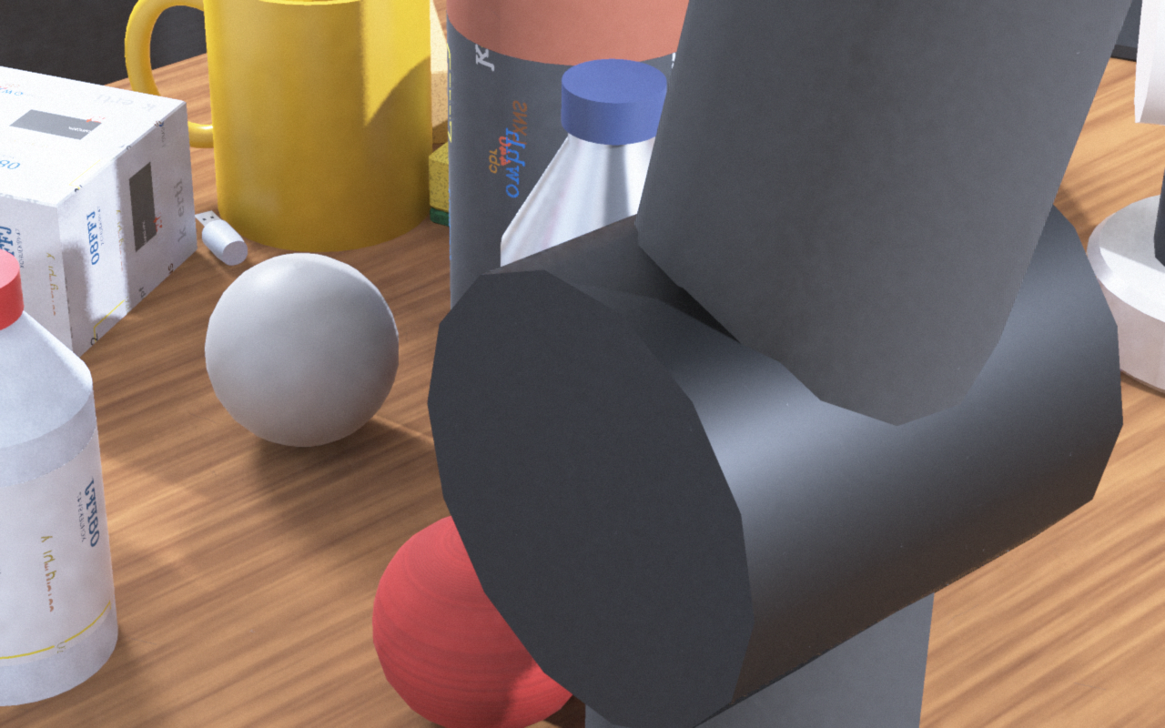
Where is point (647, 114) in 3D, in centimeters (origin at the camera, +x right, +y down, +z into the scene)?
(1.8, -7.0, 68.5)

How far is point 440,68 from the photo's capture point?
1037 millimetres

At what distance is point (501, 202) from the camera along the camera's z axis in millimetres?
786

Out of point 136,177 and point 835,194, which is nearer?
point 835,194

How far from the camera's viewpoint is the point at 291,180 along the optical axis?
953mm

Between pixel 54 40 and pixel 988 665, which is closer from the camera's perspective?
pixel 988 665

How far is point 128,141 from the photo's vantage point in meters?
0.903

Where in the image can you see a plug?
(221, 238)

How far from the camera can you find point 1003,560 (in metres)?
0.798

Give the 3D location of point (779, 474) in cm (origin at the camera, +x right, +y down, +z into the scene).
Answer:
(3.9, 2.2, 47.6)

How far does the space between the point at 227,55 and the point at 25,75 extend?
82 mm

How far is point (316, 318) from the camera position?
80.9 centimetres

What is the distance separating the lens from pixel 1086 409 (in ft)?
1.746

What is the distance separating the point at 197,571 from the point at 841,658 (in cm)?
31.1

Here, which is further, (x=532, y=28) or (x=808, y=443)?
(x=532, y=28)

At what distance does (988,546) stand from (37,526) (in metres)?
0.296

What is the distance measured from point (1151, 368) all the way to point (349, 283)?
0.293 metres

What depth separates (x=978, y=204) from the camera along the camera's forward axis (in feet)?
1.496
